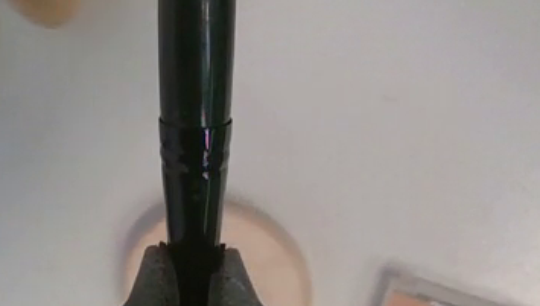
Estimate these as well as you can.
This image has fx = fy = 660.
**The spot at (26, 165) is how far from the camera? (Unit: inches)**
12.6in

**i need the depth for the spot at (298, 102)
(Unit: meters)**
0.294m

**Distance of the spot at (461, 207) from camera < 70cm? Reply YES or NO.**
YES

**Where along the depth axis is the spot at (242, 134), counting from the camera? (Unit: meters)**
0.300m

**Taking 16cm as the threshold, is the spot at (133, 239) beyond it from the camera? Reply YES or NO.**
YES

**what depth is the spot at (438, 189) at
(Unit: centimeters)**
29.1cm

